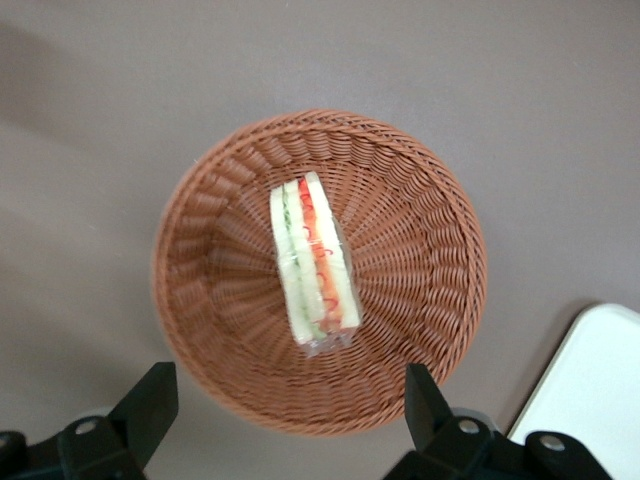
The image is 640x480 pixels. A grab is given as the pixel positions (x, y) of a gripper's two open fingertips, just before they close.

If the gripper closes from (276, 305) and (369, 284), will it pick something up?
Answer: Yes

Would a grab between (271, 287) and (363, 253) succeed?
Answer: Yes

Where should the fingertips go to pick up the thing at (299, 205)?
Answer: [[266, 267], [359, 241]]

